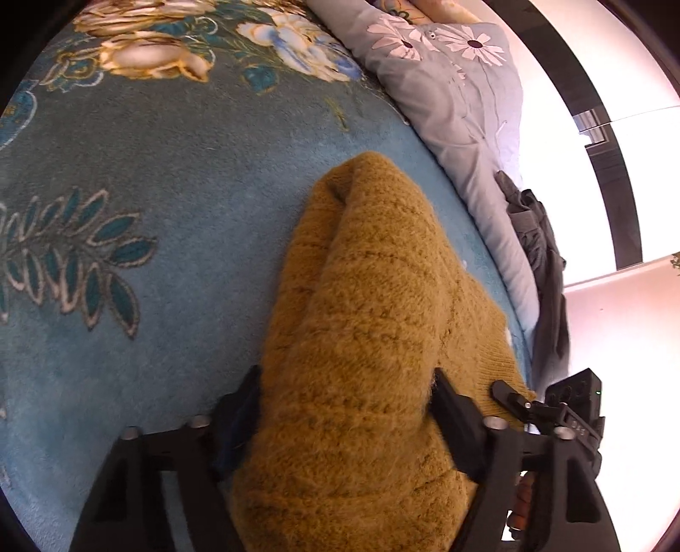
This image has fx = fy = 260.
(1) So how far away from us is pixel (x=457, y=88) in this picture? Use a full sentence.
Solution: The z-distance from the camera to pixel (x=457, y=88) is 39.3 cm.
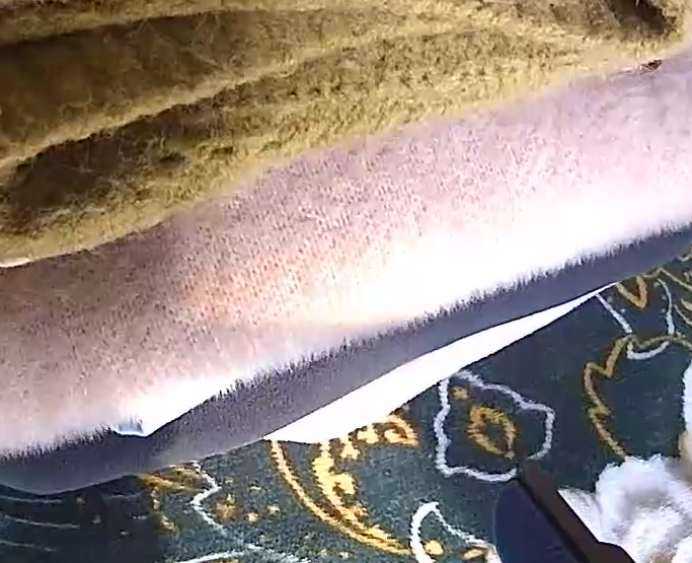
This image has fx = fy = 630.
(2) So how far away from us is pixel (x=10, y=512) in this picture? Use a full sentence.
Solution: The z-distance from the camera to pixel (x=10, y=512) is 21.3 cm.
